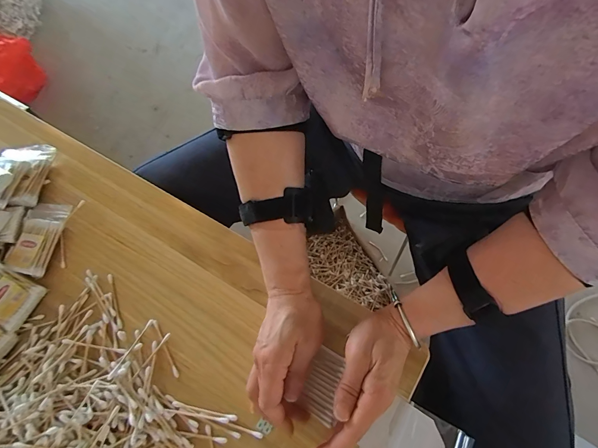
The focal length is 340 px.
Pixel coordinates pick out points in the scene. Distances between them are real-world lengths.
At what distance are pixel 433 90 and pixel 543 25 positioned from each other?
66 mm

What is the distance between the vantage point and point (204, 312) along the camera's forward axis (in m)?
0.41

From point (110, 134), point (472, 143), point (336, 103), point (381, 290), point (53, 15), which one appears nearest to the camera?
point (472, 143)

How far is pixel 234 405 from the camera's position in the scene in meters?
0.37

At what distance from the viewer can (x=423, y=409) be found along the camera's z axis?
0.34 metres

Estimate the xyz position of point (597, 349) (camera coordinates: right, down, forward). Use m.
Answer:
(0.692, 0.290, 0.739)

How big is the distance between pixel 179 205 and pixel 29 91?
3.916 ft

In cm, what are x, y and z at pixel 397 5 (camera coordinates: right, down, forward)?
(5.8, -12.7, 19.3)

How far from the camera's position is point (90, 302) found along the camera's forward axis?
43.1 centimetres

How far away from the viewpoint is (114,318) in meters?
0.42

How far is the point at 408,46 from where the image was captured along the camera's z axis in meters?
0.21

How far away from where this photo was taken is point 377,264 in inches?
34.92

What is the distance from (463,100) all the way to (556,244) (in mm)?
145

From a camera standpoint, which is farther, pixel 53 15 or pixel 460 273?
pixel 53 15

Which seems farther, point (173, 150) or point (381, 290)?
point (381, 290)

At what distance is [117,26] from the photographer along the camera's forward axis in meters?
1.28

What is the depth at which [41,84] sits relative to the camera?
1277 millimetres

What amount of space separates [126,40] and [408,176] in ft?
4.32

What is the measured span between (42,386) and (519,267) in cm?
48.5

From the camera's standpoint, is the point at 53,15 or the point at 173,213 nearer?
the point at 173,213

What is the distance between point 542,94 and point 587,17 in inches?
1.64

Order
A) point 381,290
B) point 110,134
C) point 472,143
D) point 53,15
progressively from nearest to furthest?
point 472,143
point 381,290
point 110,134
point 53,15

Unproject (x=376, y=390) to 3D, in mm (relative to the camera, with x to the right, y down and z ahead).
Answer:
(68, 144, 289)
